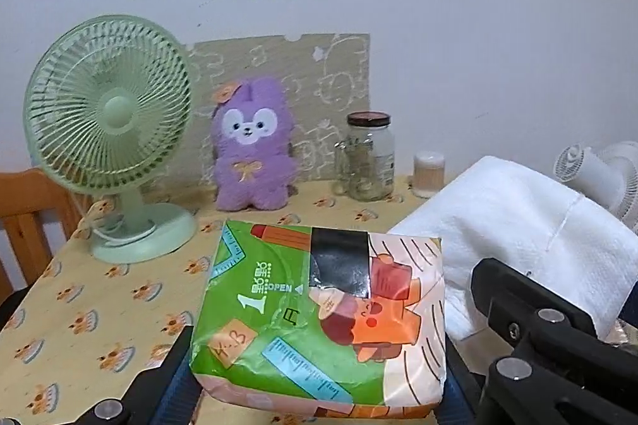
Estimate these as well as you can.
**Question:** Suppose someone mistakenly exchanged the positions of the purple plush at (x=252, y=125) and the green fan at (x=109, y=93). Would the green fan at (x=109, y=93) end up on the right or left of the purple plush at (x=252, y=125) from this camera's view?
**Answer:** Right

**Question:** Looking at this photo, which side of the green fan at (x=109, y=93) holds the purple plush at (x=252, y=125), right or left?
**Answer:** Right

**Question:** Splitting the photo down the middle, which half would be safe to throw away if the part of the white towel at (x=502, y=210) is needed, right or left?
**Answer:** Left

